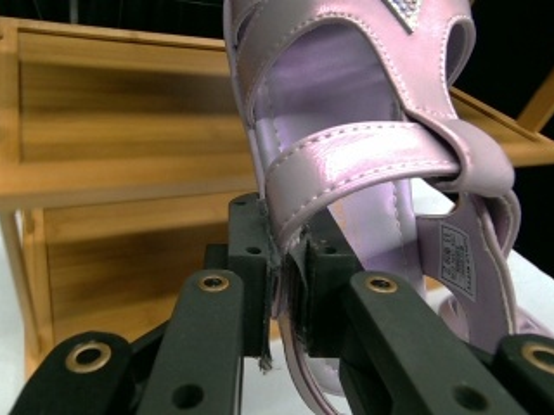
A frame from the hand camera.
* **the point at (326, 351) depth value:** 0.09 metres
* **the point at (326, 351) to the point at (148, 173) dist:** 0.12 metres
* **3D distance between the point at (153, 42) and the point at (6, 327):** 0.27 metres
